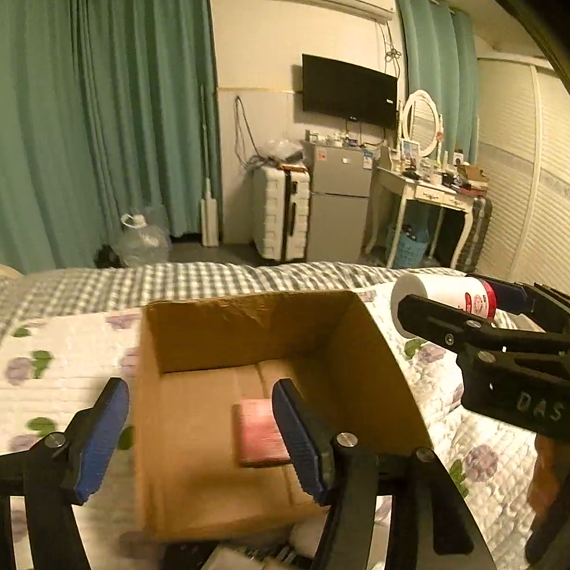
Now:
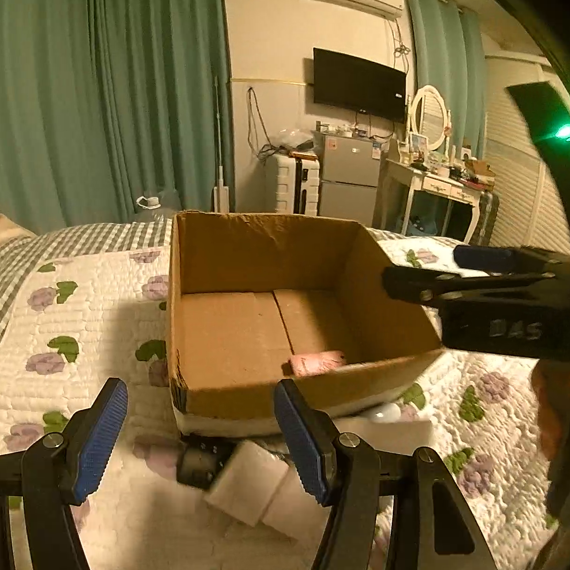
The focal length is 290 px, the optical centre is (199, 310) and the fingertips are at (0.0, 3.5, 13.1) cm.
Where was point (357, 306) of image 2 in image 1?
[345, 380]
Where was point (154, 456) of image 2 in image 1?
[137, 554]
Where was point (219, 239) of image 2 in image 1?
[194, 324]
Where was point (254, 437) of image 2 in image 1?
[231, 540]
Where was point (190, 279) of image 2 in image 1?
[166, 360]
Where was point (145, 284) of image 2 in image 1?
[122, 357]
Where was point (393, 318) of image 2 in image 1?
[382, 394]
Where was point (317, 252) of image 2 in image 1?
[304, 325]
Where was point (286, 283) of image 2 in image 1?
[272, 354]
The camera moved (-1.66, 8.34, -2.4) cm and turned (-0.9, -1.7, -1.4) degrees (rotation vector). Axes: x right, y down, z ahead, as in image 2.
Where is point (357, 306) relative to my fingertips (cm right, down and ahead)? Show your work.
Same point in image 1: (345, 380)
Lens distortion: too large to triangulate
Depth by eye ~ 31.0 cm
Right of the camera ~ 19.0 cm
Down from the camera ~ -0.4 cm
Offset = (right, down, depth) - fingertips = (19.0, -0.4, 31.0) - (0.0, 3.5, 13.1) = (19.0, -3.9, 17.9) cm
Between the fingers? no
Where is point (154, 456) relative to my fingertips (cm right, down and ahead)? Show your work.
Same point in image 1: (137, 554)
Lens distortion: too large to triangulate
Depth by eye ~ 19.6 cm
Right of the camera ~ -3.4 cm
Down from the camera ~ 11.0 cm
Offset = (right, down, depth) - fingertips = (-3.4, 11.0, 19.6) - (0.0, 3.5, 13.1) = (-3.4, 7.5, 6.5) cm
Between the fingers? no
